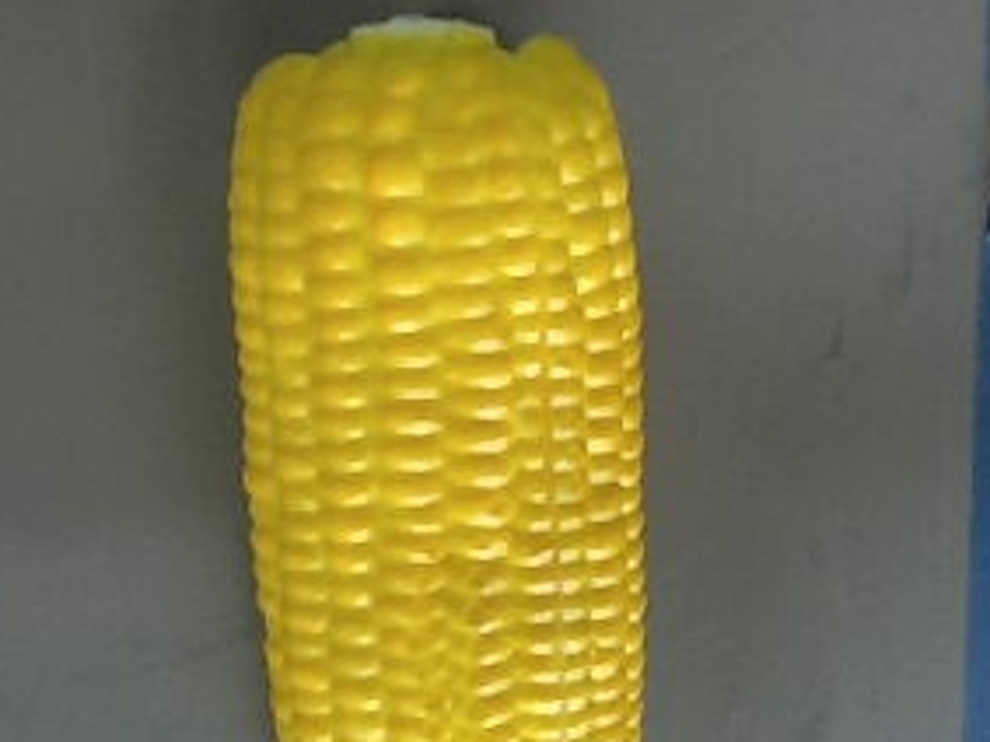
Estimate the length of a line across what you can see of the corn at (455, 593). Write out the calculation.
Actual span ≈ 4.8 cm
Edges: (264, 606), (641, 581)
Span in pixels = √((641 − 264)² + (606 − 581)²) = 378 px
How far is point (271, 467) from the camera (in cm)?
20.0
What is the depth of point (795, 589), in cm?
24.0
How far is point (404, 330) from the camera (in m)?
0.187
